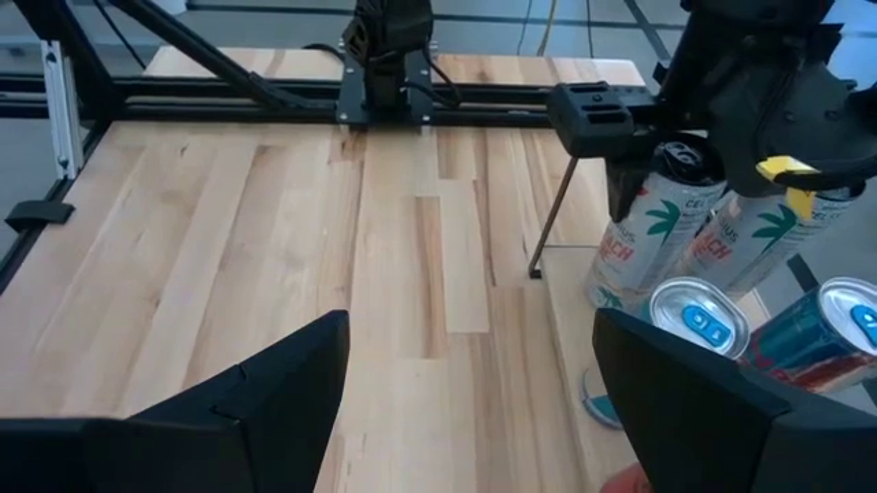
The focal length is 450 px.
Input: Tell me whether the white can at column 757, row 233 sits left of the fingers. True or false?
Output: false
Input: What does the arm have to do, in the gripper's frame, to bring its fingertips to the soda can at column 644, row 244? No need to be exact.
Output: 0.14 m to the right; 0.05 m down; 0.20 m forward
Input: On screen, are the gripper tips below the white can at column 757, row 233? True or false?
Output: true
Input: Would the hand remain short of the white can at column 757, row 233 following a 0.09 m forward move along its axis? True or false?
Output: true
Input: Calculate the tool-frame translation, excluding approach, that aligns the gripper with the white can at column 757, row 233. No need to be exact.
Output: 0.21 m to the right; 0.04 m down
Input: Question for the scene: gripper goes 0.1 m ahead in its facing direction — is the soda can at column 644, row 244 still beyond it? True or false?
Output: true
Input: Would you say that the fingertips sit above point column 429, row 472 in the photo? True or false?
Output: true
